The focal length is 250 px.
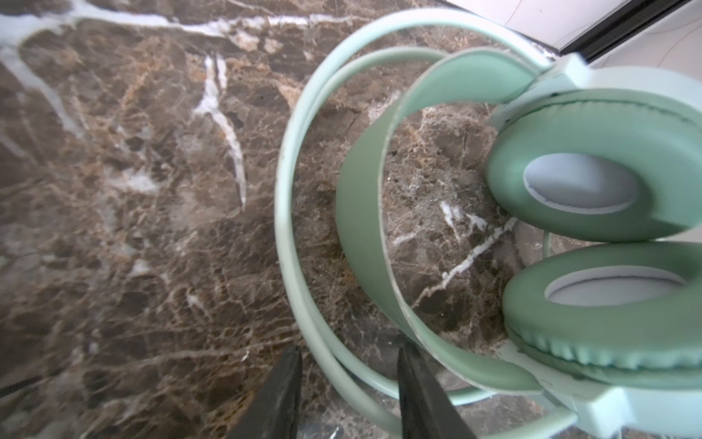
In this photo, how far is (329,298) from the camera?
11.7 cm

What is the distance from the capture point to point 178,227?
9.7 cm

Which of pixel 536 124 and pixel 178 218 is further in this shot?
pixel 536 124

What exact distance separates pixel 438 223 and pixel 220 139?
0.13 meters

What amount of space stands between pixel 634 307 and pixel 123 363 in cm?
18.9

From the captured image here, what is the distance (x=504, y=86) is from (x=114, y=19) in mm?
181

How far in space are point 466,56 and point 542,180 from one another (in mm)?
84

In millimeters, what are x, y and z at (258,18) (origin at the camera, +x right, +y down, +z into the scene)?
(-49, -102, 133)

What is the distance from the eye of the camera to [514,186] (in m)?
0.15

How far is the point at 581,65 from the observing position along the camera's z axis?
0.383 feet

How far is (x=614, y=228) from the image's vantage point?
5.17 inches

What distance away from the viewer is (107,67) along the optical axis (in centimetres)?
9.9

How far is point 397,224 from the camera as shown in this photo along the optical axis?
14.3cm

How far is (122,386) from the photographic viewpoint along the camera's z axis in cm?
8.1

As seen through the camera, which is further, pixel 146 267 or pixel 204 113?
pixel 204 113

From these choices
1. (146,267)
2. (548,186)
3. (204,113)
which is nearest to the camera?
(146,267)

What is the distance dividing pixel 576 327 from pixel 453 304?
0.06 m

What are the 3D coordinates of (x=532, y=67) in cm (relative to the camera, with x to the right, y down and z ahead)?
(9.2, -7.1, 12.2)

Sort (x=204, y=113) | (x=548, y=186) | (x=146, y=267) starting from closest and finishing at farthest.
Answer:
(x=146, y=267) < (x=204, y=113) < (x=548, y=186)

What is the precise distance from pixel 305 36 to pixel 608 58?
17.94 inches

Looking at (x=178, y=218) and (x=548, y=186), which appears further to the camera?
(x=548, y=186)

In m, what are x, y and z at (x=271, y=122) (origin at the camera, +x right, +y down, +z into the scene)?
(-0.039, -0.046, 0.123)

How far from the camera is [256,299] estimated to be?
0.10 metres
